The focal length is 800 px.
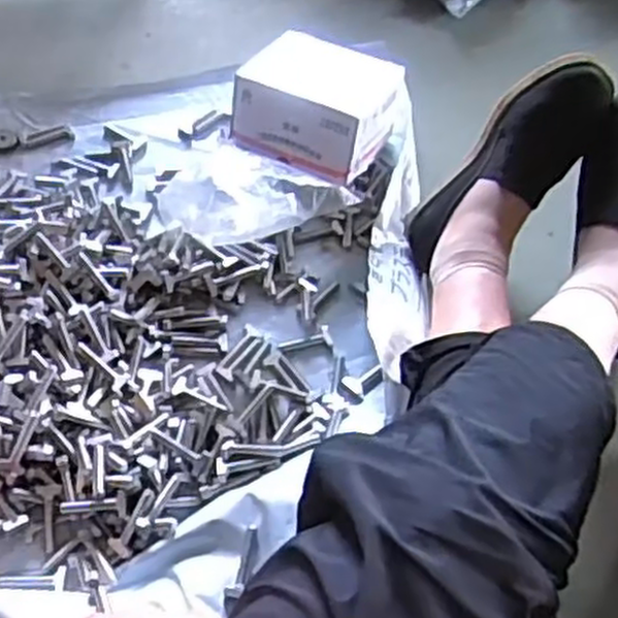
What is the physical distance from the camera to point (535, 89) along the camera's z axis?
74.2cm

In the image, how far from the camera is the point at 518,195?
2.492 ft

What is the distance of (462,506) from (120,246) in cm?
47.4

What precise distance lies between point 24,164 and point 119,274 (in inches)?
8.57

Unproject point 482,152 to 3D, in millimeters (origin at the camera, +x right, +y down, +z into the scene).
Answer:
(166, -151, 780)

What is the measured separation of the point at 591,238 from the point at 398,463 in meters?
0.392

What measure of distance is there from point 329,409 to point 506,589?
332 millimetres

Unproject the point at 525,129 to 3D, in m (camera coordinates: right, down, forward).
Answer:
(0.197, -0.164, 0.742)

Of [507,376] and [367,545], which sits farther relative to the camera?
[507,376]

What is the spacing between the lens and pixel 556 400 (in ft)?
1.833

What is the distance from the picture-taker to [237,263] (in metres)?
0.794

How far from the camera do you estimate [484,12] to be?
1.090 m

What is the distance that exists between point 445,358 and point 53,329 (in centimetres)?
34.5

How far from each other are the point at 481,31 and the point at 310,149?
1.259 feet

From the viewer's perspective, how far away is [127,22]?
1.040 m

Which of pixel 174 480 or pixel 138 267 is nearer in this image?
pixel 174 480

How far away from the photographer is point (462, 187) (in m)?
0.782

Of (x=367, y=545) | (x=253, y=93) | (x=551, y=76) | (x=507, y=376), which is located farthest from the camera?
(x=253, y=93)

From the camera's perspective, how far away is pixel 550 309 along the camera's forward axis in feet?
2.236

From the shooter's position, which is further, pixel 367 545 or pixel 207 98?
pixel 207 98

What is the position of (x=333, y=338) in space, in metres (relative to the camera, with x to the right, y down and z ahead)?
(0.024, 0.030, 0.806)

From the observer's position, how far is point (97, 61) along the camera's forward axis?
100.1cm

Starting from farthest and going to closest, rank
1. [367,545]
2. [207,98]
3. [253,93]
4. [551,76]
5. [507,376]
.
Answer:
1. [207,98]
2. [253,93]
3. [551,76]
4. [507,376]
5. [367,545]
